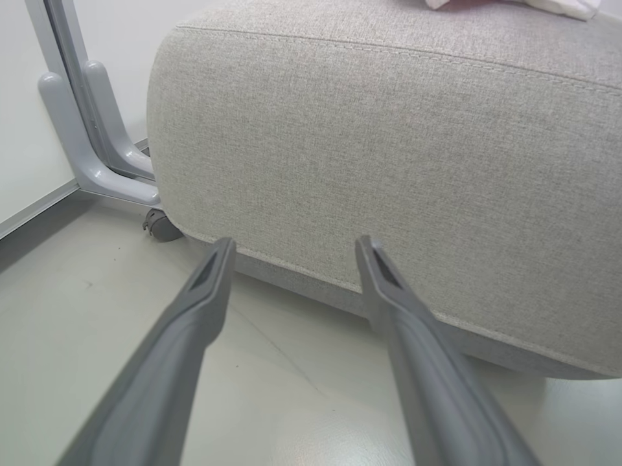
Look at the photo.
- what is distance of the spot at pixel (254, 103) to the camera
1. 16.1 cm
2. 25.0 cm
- 2
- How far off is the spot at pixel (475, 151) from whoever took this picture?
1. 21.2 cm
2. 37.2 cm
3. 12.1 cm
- 1
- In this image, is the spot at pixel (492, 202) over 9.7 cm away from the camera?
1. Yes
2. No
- 1
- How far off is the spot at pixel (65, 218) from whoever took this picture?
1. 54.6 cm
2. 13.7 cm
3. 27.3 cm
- 1
